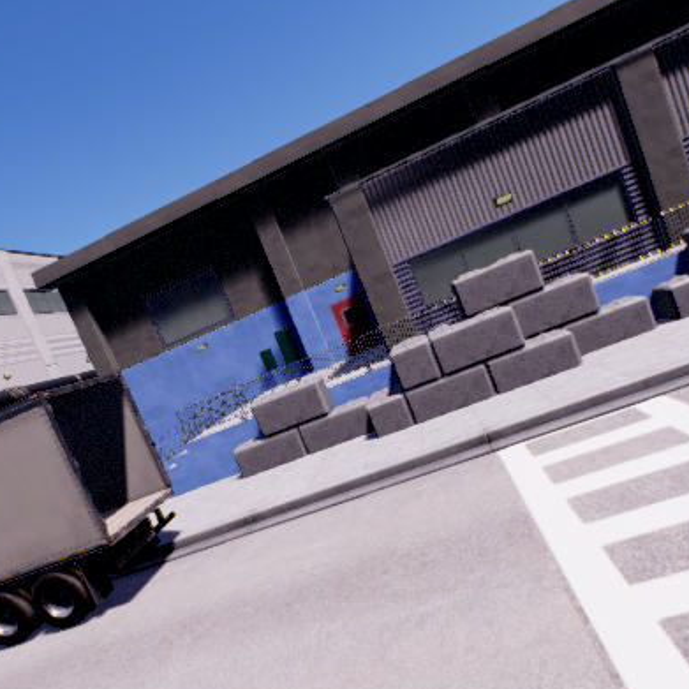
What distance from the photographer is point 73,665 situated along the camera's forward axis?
25.6 feet

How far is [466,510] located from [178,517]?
839 centimetres

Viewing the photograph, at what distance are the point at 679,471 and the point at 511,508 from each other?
6.60 ft

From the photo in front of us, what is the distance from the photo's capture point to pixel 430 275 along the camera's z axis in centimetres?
1707

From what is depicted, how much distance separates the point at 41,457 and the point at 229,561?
12.2ft

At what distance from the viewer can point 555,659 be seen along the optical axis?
175 inches

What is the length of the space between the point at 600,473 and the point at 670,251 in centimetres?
916

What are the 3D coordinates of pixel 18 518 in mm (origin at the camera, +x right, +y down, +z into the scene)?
(-5715, 3068, 9302)

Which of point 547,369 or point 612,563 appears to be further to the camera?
point 547,369

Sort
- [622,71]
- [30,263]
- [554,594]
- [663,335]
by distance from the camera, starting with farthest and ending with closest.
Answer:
[30,263] > [622,71] > [663,335] > [554,594]

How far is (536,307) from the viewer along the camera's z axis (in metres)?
14.1

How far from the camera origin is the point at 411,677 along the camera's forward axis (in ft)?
15.9

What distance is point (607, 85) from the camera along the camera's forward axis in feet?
52.7

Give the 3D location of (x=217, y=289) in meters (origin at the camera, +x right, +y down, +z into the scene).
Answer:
(-5.94, -2.42, 26.36)

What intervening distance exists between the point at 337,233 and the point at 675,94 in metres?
12.9

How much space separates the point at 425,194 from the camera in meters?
16.8

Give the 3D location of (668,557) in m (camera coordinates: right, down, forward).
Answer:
(3.03, 2.02, 5.26)

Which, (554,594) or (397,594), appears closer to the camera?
(554,594)

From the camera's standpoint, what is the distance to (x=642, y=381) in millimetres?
10230

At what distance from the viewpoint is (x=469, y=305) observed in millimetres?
14222

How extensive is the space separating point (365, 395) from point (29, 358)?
83.7 feet

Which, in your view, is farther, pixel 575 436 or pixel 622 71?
pixel 622 71

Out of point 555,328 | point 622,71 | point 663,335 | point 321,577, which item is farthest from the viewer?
point 622,71
